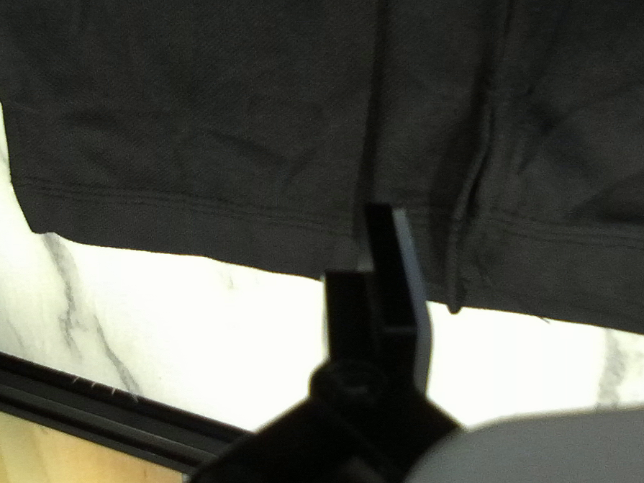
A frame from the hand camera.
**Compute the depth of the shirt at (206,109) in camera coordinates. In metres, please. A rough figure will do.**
0.22 m

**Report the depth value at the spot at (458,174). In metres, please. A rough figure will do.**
0.21 m

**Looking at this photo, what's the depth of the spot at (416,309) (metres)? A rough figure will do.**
0.11 m

